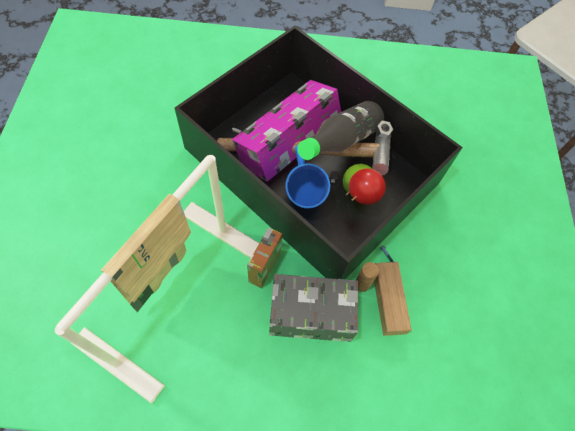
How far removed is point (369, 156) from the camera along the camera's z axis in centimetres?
83.5

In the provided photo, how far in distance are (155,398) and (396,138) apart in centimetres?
62.0

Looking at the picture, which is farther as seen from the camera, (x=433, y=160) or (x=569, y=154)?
(x=569, y=154)

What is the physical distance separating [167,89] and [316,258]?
1.616 feet

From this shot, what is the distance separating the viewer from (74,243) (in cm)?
80.6

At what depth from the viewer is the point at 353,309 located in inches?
27.86

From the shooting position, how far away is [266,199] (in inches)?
30.07

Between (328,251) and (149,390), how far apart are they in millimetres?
339

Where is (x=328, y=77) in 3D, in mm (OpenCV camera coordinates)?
(82, -275, 927)

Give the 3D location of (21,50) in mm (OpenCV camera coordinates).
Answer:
(-1218, -755, 2126)

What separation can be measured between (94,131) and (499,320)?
823 mm

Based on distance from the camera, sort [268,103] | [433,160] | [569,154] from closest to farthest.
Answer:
1. [433,160]
2. [268,103]
3. [569,154]

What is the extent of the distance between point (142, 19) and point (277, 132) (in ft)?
1.62

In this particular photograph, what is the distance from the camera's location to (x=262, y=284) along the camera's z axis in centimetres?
77.3

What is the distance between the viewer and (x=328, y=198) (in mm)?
869

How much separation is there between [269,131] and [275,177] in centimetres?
9.4

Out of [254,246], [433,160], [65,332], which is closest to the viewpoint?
[65,332]

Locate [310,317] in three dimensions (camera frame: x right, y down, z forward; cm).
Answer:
(3.5, 15.3, 69.9)

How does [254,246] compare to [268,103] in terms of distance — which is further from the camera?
[268,103]

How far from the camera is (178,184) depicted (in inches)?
34.26

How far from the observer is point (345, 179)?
2.751 feet

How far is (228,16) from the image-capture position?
90.42 inches
